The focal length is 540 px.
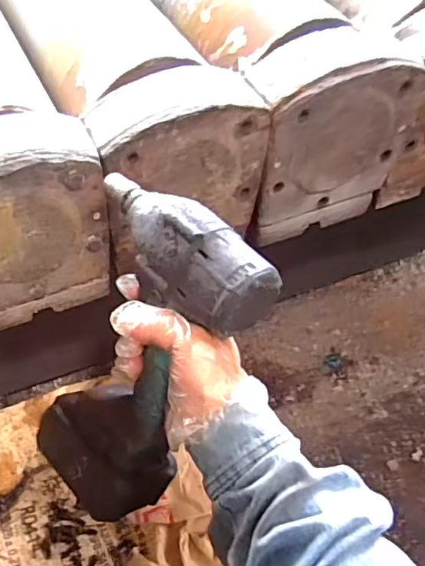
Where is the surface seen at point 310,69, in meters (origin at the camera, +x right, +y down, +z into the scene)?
(0.084, -0.191, 0.561)

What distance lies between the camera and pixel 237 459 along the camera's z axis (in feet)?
1.165

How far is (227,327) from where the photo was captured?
0.360 m

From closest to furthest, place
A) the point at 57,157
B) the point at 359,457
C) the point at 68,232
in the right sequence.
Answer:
the point at 57,157, the point at 68,232, the point at 359,457

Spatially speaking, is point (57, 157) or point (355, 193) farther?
point (355, 193)

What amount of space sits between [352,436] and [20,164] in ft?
2.527

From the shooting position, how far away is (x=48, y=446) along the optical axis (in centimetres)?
44.7

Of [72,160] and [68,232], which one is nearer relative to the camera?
[72,160]

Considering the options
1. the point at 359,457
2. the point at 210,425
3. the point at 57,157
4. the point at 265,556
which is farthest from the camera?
the point at 359,457

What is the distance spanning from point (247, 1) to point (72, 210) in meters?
0.300

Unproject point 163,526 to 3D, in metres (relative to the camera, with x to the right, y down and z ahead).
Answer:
(-0.071, 0.363, 0.756)

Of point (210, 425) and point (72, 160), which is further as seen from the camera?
point (72, 160)

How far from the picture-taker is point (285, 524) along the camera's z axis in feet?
1.068

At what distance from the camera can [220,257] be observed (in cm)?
36.1

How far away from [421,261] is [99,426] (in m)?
1.042

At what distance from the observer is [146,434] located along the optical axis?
0.409 metres

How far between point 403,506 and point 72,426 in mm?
679

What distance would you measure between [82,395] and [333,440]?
0.649m

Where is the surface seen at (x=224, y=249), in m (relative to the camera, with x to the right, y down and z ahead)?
(0.005, -0.019, 0.365)

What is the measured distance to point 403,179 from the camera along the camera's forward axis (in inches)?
27.58

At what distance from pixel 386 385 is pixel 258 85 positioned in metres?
0.689

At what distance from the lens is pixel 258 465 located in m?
0.349

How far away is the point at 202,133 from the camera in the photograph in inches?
19.76
